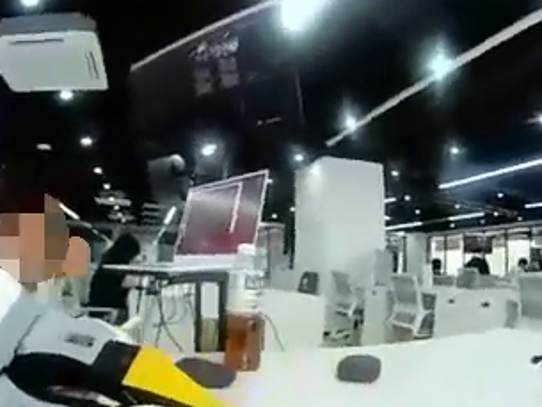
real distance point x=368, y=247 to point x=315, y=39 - 2.85 meters
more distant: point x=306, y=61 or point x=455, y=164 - point x=455, y=164
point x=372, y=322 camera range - 3.72 meters
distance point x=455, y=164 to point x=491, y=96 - 1.83 meters
